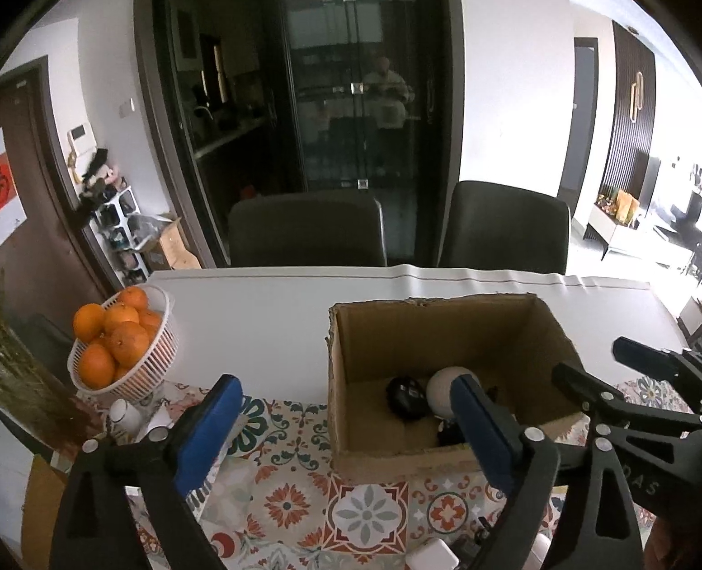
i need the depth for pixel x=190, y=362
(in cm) 39.9 cm.
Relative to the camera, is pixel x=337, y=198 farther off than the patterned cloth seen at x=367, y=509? Yes.
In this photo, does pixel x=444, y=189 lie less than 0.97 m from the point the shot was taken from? No.
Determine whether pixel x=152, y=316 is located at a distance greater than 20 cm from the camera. Yes.
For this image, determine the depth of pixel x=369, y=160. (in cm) 130.5 cm.
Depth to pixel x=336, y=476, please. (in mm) 268 mm.
